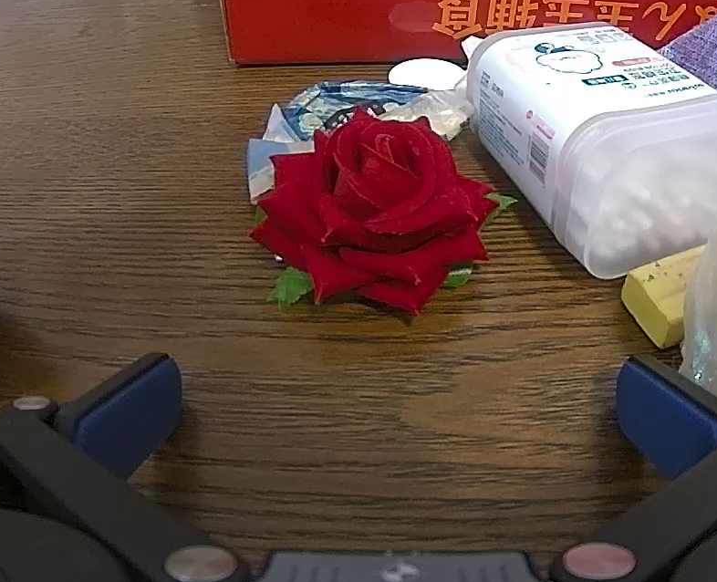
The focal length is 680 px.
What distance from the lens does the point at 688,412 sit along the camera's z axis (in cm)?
10.5

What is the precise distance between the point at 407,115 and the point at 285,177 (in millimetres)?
55

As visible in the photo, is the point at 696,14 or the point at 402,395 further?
the point at 696,14

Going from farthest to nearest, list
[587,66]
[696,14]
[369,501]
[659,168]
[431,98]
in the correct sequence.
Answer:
[696,14], [431,98], [587,66], [659,168], [369,501]

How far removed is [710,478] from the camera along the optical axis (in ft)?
0.25

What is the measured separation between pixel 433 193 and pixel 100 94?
6.89 inches

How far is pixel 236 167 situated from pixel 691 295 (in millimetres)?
150

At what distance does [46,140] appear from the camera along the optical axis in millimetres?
243

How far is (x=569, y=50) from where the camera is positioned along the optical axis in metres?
0.19

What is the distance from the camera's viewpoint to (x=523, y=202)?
20.6 centimetres

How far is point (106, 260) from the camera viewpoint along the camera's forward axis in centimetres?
19.5

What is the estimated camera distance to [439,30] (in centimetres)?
25.9

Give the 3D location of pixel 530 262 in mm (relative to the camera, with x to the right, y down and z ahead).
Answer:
(48, -8, 188)

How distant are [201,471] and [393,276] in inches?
2.56

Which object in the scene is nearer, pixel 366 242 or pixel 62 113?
pixel 366 242

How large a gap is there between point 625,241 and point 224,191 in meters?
0.12

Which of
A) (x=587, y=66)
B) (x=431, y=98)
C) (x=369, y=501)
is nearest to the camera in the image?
(x=369, y=501)

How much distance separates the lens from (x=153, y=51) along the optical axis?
0.29 metres

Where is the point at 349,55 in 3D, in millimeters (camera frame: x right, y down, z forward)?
(-4, -97, 270)

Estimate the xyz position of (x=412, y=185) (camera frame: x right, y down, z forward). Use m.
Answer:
(0.013, -0.026, 0.165)

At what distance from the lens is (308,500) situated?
0.463 feet

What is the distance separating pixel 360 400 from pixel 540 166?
0.08 metres
